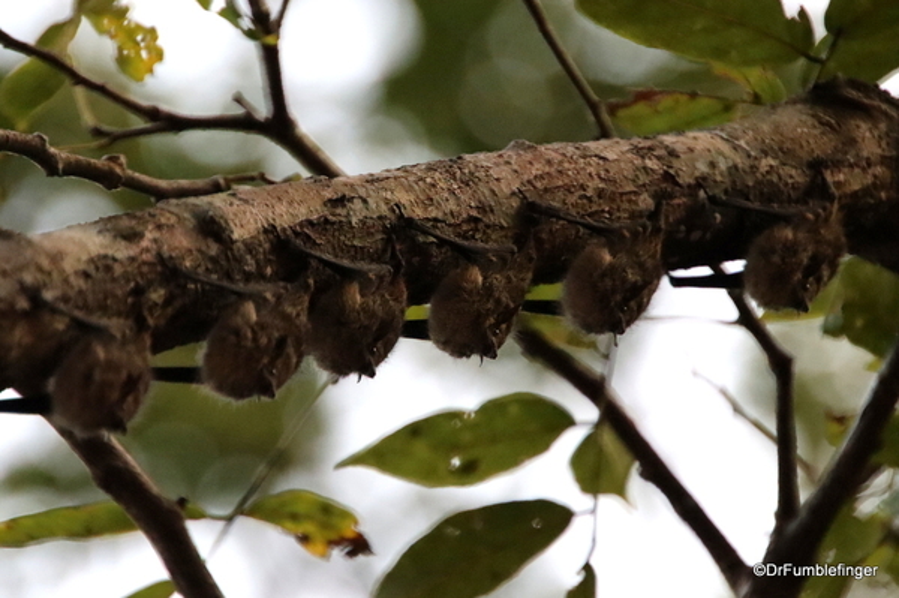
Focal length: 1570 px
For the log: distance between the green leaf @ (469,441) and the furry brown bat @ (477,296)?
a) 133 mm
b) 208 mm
a
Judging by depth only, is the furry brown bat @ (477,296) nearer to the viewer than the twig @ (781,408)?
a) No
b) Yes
b
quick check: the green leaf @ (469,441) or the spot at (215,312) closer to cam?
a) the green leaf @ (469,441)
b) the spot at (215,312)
b
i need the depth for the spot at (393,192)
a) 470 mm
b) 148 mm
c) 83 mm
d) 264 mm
a
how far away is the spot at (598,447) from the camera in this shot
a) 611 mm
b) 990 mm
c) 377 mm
a
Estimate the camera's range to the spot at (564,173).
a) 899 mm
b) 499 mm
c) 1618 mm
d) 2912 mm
b
